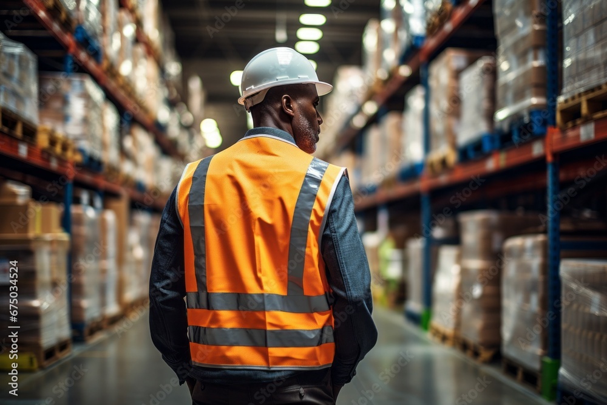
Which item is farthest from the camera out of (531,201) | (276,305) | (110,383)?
(531,201)

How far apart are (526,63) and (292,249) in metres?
3.42

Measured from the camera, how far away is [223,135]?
25.0m

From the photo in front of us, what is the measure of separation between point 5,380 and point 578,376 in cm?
419

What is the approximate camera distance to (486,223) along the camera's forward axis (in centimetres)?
507

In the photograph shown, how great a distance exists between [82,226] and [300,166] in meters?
5.05

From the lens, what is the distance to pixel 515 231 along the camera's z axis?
5.14 meters

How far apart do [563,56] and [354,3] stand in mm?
9092

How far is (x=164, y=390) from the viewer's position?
411 centimetres

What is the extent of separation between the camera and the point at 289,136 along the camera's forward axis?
172 cm

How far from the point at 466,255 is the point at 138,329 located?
4.31 m

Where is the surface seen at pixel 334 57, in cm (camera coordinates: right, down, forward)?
(92, -423, 1569)

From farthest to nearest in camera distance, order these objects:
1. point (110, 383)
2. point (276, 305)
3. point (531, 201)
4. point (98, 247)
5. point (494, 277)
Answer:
1. point (531, 201)
2. point (98, 247)
3. point (494, 277)
4. point (110, 383)
5. point (276, 305)

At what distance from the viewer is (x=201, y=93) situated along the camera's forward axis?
17.6 m

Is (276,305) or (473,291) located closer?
(276,305)

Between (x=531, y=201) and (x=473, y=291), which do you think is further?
(x=531, y=201)

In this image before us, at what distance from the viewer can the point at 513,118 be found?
4355mm

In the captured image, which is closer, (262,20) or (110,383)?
(110,383)

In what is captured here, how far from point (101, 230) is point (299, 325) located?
5483mm

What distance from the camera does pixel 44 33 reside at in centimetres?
528

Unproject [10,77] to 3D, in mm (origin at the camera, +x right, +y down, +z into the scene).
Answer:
(-2265, -967, 4141)

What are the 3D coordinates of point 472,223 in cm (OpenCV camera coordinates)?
(166, 21, 527)

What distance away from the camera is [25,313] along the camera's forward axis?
4520 mm
